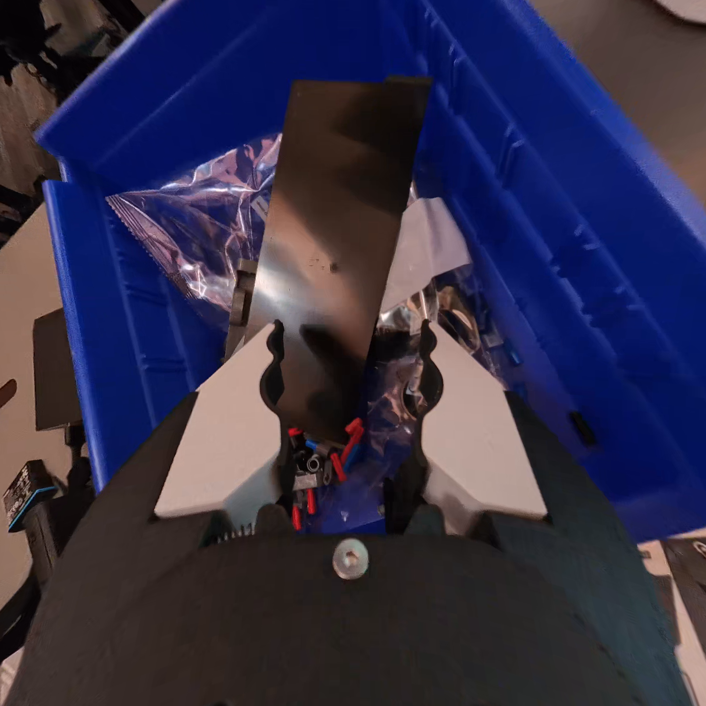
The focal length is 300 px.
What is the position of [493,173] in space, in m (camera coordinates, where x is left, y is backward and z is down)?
(-0.064, -0.134, -0.082)

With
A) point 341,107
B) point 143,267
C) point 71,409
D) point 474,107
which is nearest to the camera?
point 474,107

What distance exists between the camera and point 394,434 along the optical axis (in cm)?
16.3

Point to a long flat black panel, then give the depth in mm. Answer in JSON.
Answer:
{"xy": [336, 229], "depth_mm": 158}

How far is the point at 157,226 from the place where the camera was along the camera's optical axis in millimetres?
189

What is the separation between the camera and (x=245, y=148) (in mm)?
174

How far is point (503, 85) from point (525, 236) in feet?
0.182

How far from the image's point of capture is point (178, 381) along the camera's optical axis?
0.172 meters

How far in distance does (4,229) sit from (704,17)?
2491 millimetres

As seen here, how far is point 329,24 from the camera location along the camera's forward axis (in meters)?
0.168

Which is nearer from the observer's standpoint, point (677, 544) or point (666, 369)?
point (666, 369)

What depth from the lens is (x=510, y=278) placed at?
16.4cm

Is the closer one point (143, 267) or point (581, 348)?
point (581, 348)

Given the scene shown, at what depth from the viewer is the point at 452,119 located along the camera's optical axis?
0.146 meters

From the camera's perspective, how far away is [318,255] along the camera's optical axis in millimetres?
162

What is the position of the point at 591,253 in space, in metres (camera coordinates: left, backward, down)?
(-0.081, -0.101, -0.034)

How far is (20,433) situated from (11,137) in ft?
9.312

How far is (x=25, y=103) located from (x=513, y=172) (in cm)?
315.4

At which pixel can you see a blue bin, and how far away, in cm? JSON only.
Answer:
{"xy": [554, 229], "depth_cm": 11.3}
